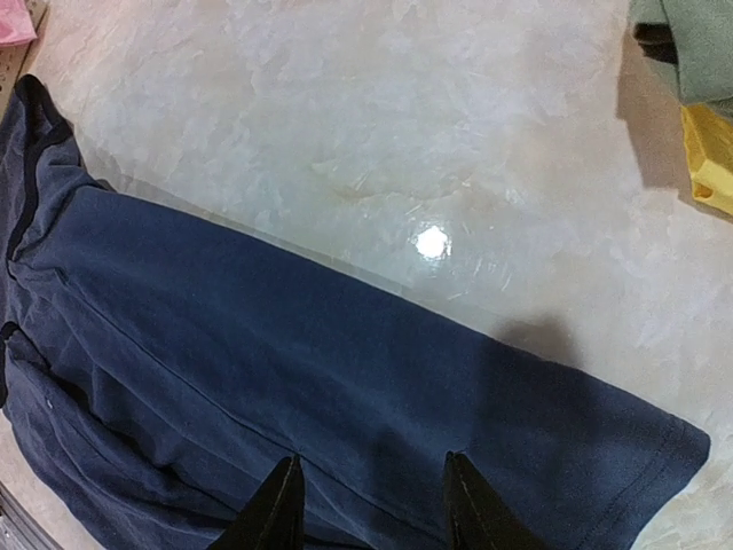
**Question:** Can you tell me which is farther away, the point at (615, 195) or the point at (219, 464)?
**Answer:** The point at (219, 464)

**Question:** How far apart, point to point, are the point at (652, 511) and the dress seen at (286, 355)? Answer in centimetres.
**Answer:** Approx. 18.2 cm

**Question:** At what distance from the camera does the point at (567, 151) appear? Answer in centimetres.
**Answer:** Approx. 15.0 cm

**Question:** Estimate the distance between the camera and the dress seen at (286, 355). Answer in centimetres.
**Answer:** Approx. 17.0 cm

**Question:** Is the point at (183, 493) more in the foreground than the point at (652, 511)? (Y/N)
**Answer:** N

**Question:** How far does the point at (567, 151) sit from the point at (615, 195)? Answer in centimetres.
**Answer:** Approx. 2.8 cm

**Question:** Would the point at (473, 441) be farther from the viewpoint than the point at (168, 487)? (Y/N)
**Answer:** N

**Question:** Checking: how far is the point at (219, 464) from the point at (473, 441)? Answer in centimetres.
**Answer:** Approx. 13.0 cm

